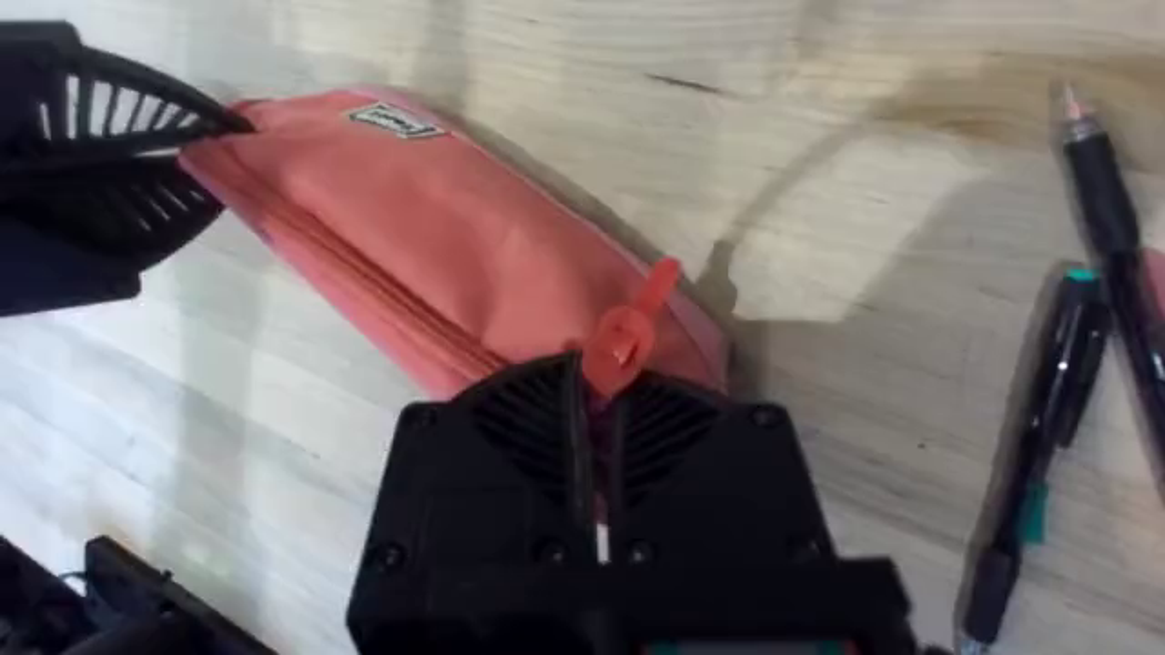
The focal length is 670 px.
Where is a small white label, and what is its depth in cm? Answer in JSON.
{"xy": [377, 115], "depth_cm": 26.3}
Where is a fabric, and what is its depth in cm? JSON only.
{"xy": [466, 272], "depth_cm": 22.1}
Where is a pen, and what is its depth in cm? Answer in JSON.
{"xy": [1074, 330], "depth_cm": 20.1}
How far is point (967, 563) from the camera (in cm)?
23.3
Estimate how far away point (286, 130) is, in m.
0.243
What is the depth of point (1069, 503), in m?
0.217
